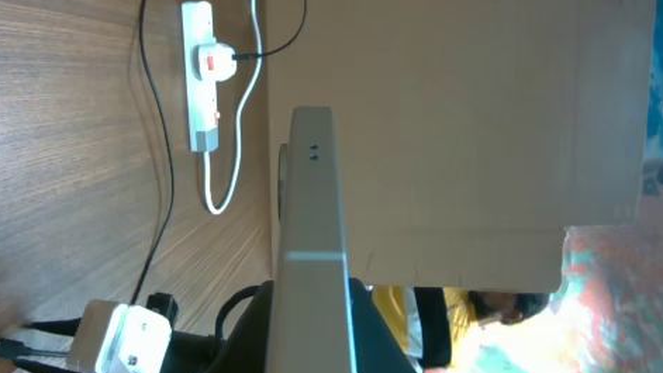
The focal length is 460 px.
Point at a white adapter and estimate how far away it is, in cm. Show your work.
Location: (211, 65)
Edges: (205, 2), (215, 148)
Apparent size = √((215 − 205)² + (148 − 2)²) = 146 px
Real size ≈ 20.4 cm
Distance from the camera = focal length × real size / apparent size = 460 × 20.4 / 146 = 64.3 cm
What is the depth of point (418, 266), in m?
1.038
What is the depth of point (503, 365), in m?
2.574
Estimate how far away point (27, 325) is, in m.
0.343
